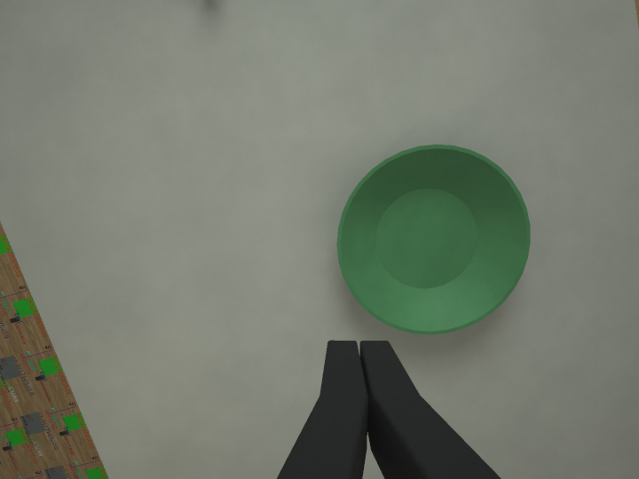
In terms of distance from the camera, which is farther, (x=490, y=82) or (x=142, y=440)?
(x=142, y=440)

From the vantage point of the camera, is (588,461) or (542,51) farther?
(588,461)

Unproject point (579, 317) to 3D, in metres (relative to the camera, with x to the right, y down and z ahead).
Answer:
(0.224, 0.067, 0.316)

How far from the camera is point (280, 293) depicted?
0.315m

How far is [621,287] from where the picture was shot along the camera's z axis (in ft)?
1.024

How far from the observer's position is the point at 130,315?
31.9cm

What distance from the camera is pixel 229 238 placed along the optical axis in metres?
0.308

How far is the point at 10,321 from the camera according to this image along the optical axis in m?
1.169

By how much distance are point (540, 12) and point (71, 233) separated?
412mm

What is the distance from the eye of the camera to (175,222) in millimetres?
306

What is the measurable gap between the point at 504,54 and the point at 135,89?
0.949ft

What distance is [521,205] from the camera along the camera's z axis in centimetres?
27.9

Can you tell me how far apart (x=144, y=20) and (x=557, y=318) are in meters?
0.416

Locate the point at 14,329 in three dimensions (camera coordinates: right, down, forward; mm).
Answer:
(-973, 288, 1173)

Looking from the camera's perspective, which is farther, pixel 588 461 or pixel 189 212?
pixel 588 461

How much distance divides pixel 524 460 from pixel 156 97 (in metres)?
0.451

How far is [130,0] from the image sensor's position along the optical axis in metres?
0.280
